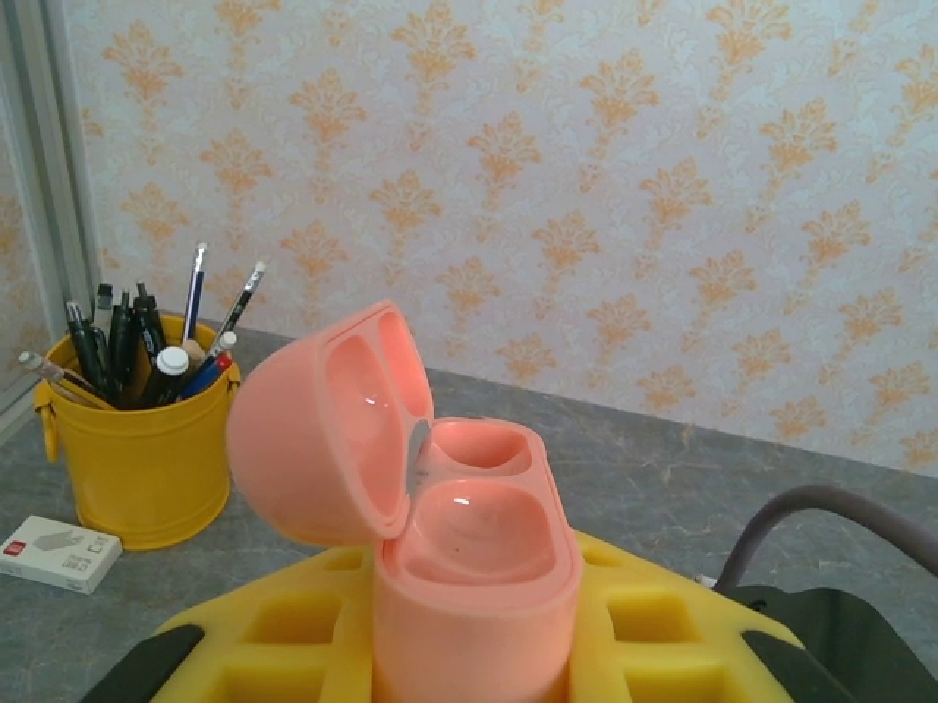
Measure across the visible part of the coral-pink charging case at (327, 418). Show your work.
Actual span ≈ 2.3 cm
Endpoints: (294, 341), (380, 539)
Apparent span = sqrt((380 - 294)^2 + (539 - 341)^2) = 216 px
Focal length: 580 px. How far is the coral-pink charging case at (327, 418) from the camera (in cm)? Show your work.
Depth = focal length * actual span / apparent span = 580 * 2.3 / 216 = 6.2 cm
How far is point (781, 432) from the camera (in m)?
0.59
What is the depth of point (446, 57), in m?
0.42
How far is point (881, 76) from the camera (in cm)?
41.2
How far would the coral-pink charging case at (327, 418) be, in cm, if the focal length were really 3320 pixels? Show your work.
Depth = focal length * actual span / apparent span = 3320 * 2.3 / 216 = 35.4 cm
